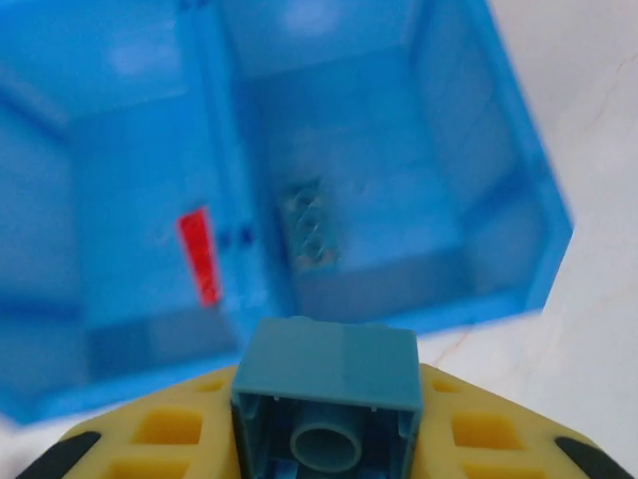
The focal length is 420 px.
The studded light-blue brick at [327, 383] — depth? From the lens, the studded light-blue brick at [327, 383] is about 7.0 cm away.
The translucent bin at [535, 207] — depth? From the lens, the translucent bin at [535, 207] is about 20.0 cm away.
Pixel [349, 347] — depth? From the lens, pixel [349, 347] is about 7.6 cm away.
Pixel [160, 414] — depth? From the lens, pixel [160, 414] is about 7.0 cm away.
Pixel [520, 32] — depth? From the lens, pixel [520, 32] is about 33.8 cm away.
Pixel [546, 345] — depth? From the lens, pixel [546, 345] is about 28.4 cm away.
